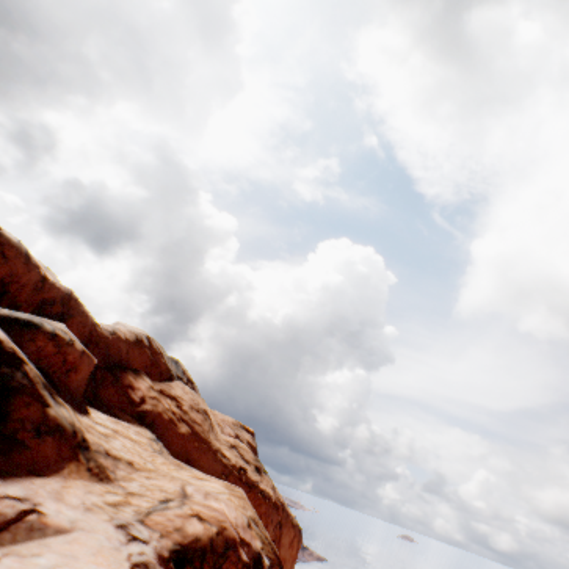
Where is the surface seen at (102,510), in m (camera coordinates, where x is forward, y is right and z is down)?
(17.81, -6.12, 7.77)

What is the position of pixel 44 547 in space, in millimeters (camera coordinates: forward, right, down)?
(15046, -6766, 7574)

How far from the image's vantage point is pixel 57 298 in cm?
2775

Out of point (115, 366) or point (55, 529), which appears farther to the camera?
point (115, 366)

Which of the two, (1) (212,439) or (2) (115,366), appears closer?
(2) (115,366)

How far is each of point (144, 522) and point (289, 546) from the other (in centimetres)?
2686

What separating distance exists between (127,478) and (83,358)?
7.38 metres

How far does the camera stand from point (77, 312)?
2888 cm

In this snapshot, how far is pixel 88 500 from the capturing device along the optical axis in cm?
1795

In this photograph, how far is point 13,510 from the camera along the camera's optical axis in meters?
15.6

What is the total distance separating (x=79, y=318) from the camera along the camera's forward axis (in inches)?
1139

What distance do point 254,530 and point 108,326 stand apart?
16.3 metres

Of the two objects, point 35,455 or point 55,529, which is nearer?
point 55,529

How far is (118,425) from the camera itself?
2648 cm

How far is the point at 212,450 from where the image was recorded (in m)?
33.8

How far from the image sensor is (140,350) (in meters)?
33.9

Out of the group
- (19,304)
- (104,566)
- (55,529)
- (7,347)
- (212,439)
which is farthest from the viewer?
(212,439)

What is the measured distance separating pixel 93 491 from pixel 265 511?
17932 mm

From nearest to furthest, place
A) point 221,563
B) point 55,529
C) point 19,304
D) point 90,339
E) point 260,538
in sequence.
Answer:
point 55,529, point 221,563, point 260,538, point 19,304, point 90,339

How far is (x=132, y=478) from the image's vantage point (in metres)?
21.0

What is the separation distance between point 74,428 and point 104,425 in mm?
3897

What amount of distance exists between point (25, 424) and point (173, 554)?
705cm

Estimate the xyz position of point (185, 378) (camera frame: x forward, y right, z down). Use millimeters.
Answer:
(39804, -7452, 7397)
